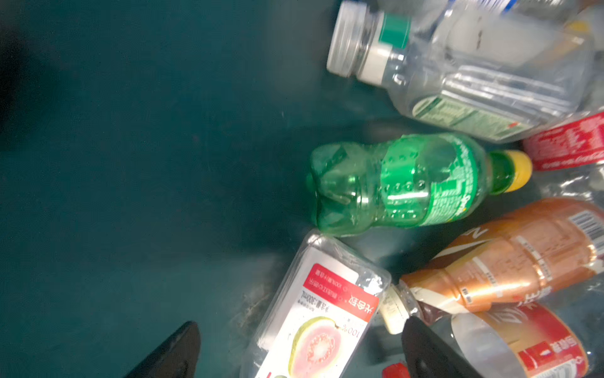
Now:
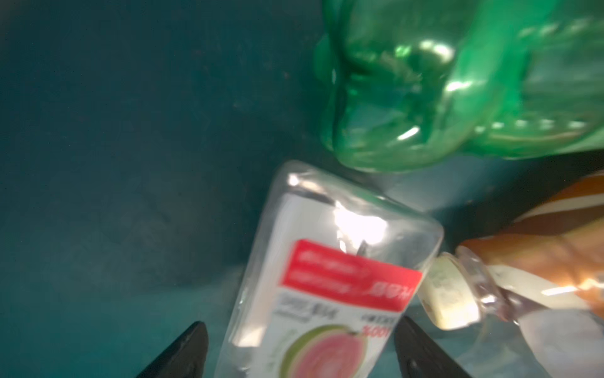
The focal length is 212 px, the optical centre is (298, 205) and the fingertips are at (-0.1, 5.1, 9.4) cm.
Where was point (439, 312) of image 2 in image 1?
[387, 320]
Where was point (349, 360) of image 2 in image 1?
[333, 345]
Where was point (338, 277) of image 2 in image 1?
[332, 287]
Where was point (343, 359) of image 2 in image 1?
[330, 344]
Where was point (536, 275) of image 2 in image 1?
[435, 292]
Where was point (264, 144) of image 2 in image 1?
[280, 221]
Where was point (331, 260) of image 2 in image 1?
[330, 277]
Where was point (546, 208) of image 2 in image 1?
[443, 252]
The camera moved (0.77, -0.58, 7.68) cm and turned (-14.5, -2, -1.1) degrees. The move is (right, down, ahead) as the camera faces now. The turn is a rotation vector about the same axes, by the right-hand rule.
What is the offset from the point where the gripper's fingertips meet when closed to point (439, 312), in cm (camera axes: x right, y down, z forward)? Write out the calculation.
Same point in image 1: (387, 320)
Lens distortion: small
Corrected for the turn = (387, 320) rotated by (14.5, 2, 1.1) degrees = (385, 260)
Shift in x = 385 - 439 = -54 px
Pixels from centre = 385 - 298 = 87 px
Depth = (focal length * move right - pixels from centre * move ahead) / shift = (212 * 0.77 - 87 * 7.68) / (-54) = (163.24 - 668.16) / (-54) = -504.92 / (-54) = 9.4 cm
Right of the camera ~ 6.3 cm
Down from the camera ~ 4.4 cm
Offset = (right, down, depth) - fingertips = (6.3, 4.4, 9.4) - (-0.1, 5.1, 9.4) = (6.4, -0.7, 0.0) cm
Between the fingers? no
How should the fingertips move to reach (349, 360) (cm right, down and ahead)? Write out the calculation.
Same point in image 1: (333, 345)
Lens distortion: small
Corrected for the turn = (333, 345) rotated by (14.5, 2, 1.1) degrees = (334, 279)
Shift in y = 279 - 360 = -81 px
Pixels from centre = 279 - 205 = 74 px
Depth = (focal length * move down - pixels from centre * move ahead) / shift = (212 * (-0.58) - 74 * 7.68) / (-81) = (-122.96 - 568.32) / (-81) = -691.28 / (-81) = 8.5 cm
Right of the camera ~ 2.1 cm
Down from the camera ~ 5.8 cm
Offset = (right, down, depth) - fingertips = (2.1, 5.8, 8.5) - (-0.1, 5.1, 9.4) = (2.2, 0.7, -0.9) cm
Between the fingers? maybe
